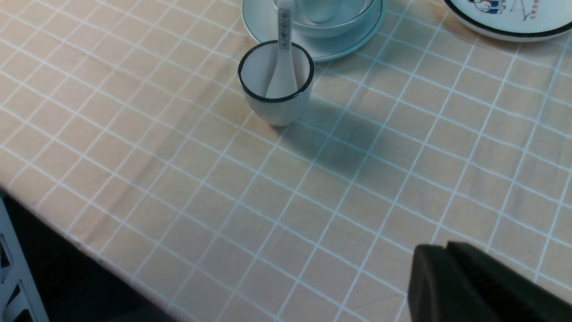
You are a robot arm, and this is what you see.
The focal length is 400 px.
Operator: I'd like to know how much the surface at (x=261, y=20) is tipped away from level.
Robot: 15 degrees
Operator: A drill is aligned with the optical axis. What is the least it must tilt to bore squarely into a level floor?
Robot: 26 degrees
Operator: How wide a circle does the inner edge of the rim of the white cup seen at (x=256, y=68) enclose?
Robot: 0.069 meters
